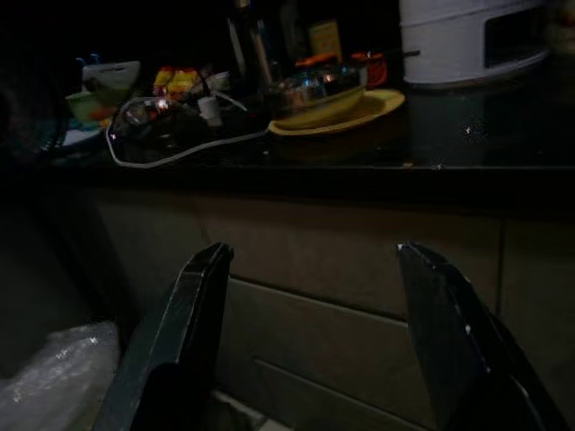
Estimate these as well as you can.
The depth of pixel 277,289 is sixty-six centimetres.
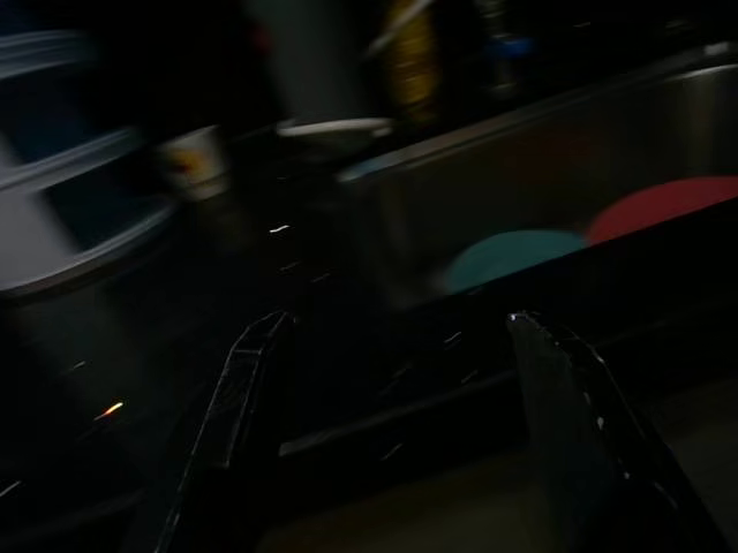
The depth of pixel 361,138 is fifty-seven centimetres.
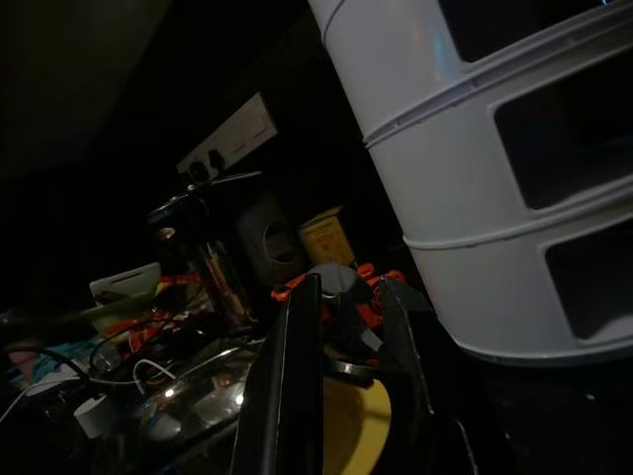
The depth of pixel 492,169 is twenty-seven centimetres.
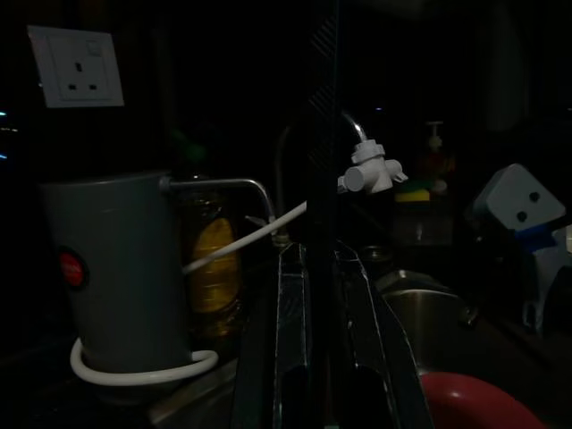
The depth of pixel 192,259 is forty-seven centimetres.
